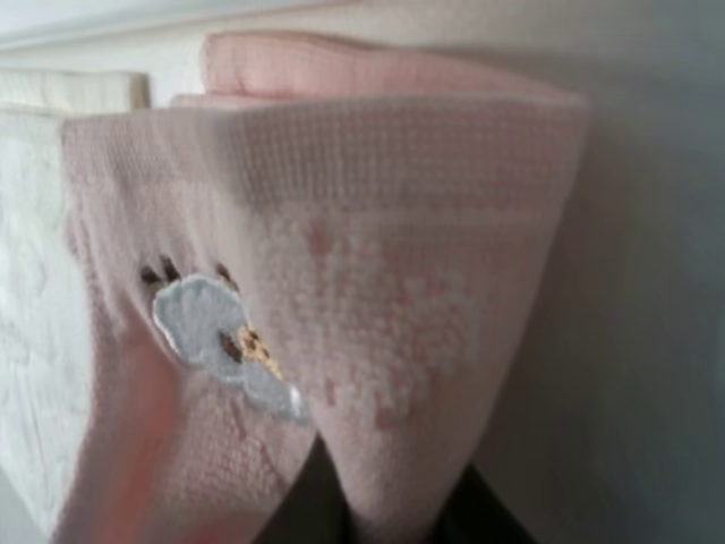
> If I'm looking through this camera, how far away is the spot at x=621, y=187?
0.106 m
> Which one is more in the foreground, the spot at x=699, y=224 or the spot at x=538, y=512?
the spot at x=699, y=224
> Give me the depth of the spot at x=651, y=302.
0.108 m
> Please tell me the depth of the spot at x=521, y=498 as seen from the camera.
0.138 m
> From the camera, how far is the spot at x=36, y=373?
0.338 m
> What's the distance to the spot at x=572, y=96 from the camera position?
0.104 m
